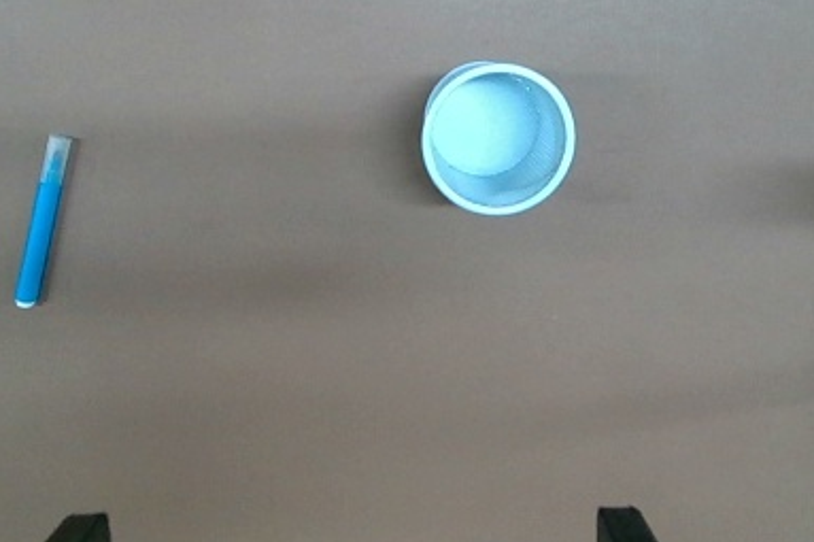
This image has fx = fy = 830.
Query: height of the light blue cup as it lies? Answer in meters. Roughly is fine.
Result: As it sits, the light blue cup is 0.08 m tall.
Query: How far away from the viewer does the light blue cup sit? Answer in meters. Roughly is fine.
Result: The estimated depth of the light blue cup from the camera is 0.57 m.
